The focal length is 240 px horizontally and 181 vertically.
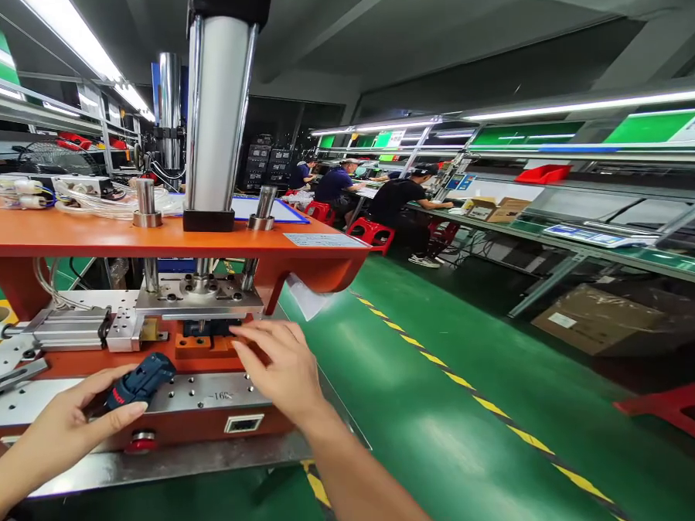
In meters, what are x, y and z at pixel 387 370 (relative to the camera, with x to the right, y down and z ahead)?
(0.179, 0.759, 1.586)

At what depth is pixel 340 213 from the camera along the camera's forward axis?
12.036ft

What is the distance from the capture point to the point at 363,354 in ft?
5.417

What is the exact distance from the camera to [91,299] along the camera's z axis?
0.313m

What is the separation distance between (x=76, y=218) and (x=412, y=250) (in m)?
3.381

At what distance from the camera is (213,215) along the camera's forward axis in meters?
0.203

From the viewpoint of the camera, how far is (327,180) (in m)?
3.340

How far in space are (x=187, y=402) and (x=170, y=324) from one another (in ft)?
0.455

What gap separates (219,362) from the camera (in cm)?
30.5

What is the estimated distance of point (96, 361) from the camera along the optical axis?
228 millimetres

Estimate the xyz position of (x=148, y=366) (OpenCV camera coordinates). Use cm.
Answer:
(-19.0, 15.4, 20.4)

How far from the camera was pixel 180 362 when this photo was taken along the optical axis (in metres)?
0.281

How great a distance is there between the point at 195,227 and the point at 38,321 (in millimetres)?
292

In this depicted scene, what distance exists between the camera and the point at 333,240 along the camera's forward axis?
0.267m

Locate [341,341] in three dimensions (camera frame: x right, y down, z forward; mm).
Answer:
(-36, 648, 1687)

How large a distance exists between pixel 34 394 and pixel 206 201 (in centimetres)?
36.8
